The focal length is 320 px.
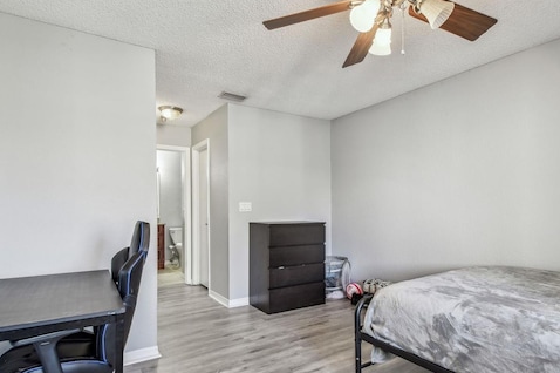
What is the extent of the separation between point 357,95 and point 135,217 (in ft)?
9.11

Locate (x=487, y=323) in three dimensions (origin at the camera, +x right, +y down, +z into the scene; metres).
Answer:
(1.03, 0.68, 1.54)

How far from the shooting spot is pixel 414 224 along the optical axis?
11.9ft

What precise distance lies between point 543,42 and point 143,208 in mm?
3493

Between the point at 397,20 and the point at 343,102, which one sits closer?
the point at 397,20

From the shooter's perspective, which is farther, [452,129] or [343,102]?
[343,102]

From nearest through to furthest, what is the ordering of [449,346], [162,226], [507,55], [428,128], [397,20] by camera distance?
1. [449,346]
2. [397,20]
3. [507,55]
4. [428,128]
5. [162,226]

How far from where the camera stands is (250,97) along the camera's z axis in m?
3.92

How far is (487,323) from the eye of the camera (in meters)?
1.54

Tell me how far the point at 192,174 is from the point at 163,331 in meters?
2.60

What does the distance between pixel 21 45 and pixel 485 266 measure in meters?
4.01

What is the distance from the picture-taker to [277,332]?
3073 mm

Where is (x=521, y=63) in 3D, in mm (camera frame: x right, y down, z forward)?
(2056, -1030, 2812)

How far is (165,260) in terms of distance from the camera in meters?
6.93

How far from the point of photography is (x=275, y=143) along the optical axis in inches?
175

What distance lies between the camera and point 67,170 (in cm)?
238

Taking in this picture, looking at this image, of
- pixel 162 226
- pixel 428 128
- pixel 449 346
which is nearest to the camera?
pixel 449 346

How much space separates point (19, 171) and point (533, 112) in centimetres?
397

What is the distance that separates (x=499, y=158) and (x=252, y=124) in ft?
9.02

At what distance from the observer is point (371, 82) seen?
11.4 ft

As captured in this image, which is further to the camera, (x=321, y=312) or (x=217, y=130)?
(x=217, y=130)

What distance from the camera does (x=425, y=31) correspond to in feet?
8.22

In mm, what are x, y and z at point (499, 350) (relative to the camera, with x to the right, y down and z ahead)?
(1043, 779, 1469)
